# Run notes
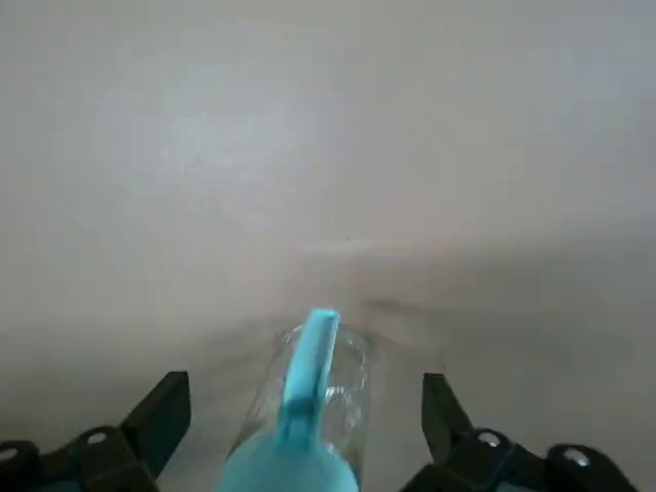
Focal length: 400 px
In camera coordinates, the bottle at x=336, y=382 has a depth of 33.9 centimeters.
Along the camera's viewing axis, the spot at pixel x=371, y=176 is 31.4 centimeters out.
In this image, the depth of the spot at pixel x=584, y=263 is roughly 31.0 centimeters.
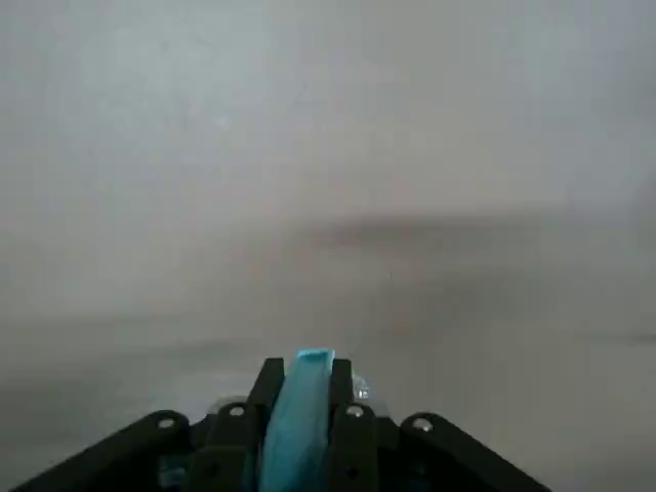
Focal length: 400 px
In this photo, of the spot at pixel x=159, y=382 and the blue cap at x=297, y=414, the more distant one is the spot at pixel x=159, y=382.
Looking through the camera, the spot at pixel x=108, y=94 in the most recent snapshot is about 29.9 centimeters away.
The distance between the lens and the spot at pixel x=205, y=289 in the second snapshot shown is 34.4 centimeters.
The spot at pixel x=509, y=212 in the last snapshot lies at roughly 33.9 centimeters from the camera.
